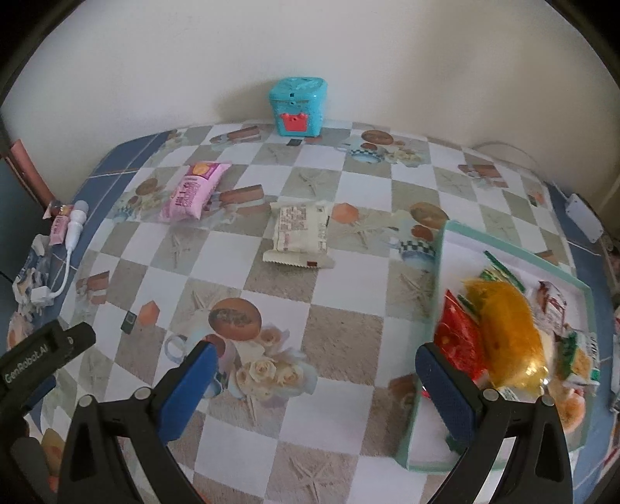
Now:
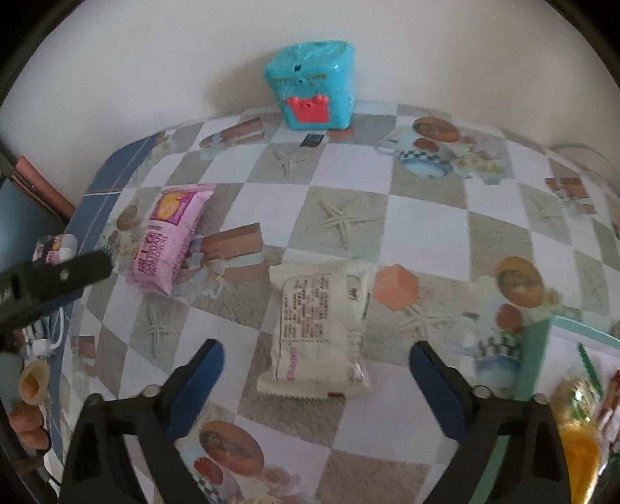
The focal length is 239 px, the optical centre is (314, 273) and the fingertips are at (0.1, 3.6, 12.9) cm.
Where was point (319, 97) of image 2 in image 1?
[302, 114]
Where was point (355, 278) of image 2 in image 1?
[321, 206]
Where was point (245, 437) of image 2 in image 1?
[247, 306]
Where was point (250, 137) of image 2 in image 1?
[250, 138]
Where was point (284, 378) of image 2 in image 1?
[281, 249]
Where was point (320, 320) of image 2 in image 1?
[302, 220]
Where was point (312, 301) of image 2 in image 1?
[297, 212]
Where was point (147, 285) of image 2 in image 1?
[178, 216]
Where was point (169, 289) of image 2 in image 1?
[199, 217]
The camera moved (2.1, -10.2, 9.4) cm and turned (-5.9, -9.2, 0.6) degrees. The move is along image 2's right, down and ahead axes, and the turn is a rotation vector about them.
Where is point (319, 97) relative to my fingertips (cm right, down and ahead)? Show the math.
Same point in image 1: (302, 114)
Lens distortion: too large to triangulate
Depth ≈ 17.7 cm
Right of the camera ≈ 0.5 cm
Down from the camera ≈ -16.2 cm
Offset = (right, down, depth) − fingertips = (0.5, -16.2, 17.7) − (0.1, 3.6, 12.9) = (0.4, -19.8, 4.8) cm
Between the fingers? no
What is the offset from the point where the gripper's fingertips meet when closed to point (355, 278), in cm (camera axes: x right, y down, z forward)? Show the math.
Same point in image 1: (321, 206)
Lens distortion: small
With the camera's turn undone = (321, 206) rotated by (5.9, 9.2, -0.6) degrees = (360, 177)
Disparity in y = 177 − 278 = -101 px
Pixels from centre = 177 − 273 = -96 px
Depth = (focal length × move down − pixels from centre × move ahead) / disparity = (239 × (-10.2) − (-96) × 9.4) / (-101) = (-2437.8 − (-902.4)) / (-101) = -1535.4 / (-101) = 15.2 cm
Right of the camera = (x − centre x) × depth / focal length = (355 − 314) × 15.2 / 239 = 2.6 cm
Down from the camera = (y − centre y) × depth / focal length = (278 − 273) × 15.2 / 239 = 0.3 cm
Offset = (right, down, depth) − fingertips = (2.6, 0.3, 15.2) − (0.1, 3.6, 12.9) = (2.5, -3.3, 2.3) cm
Between the fingers? no
